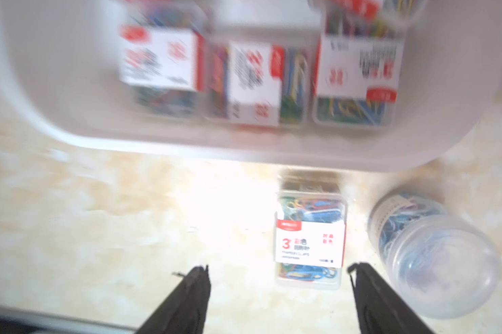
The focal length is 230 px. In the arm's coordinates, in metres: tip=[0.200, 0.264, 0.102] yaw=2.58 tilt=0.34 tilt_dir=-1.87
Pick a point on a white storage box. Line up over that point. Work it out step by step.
White storage box: at (57, 119)
Going straight down, the gripper lands at: (288, 214)
Error right in the picture ≈ -0.124 m
Error up in the picture ≈ 0.064 m
Picture right, in the arm's axes = (cos(yaw), sin(yaw)) = (cos(2.58), sin(2.58)) = (-0.846, 0.533)
Picture up, in the arm's axes = (-sin(yaw), cos(yaw)) = (-0.533, -0.846)
Move = error right · picture right + error up · picture up = -0.124 · (-0.846, 0.533) + 0.064 · (-0.533, -0.846) = (0.071, -0.120) m
Goal = tip + move = (0.200, 0.264) + (0.071, -0.120) = (0.271, 0.144) m
Length of the move = √(0.071² + (-0.120)²) = 0.139 m
Lined up before the move (within 0.02 m)? 0.139 ≥ 0.02, so no
